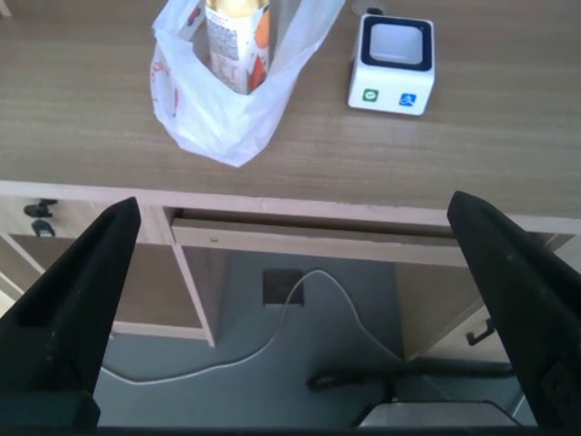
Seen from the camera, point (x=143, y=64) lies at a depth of 21.7 inches.
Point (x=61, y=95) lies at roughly 19.8 inches from the camera.
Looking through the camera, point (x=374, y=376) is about 40.2 inches away.
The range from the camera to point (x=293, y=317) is 42.6 inches.
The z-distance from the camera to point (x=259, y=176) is 17.7 inches.
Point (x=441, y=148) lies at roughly 19.6 inches from the camera.
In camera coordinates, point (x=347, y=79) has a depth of 22.1 inches.
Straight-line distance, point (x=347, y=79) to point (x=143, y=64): 11.3 inches.
